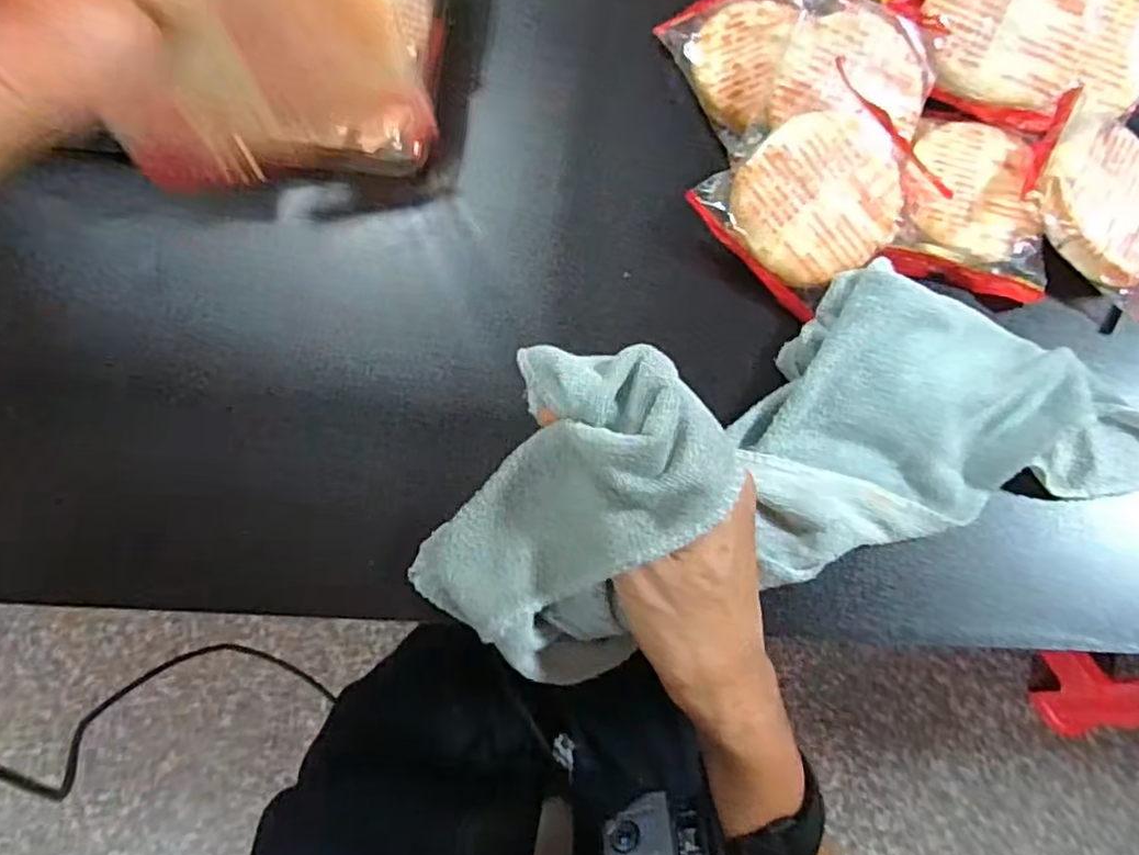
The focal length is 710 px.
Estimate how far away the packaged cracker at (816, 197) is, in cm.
34.9
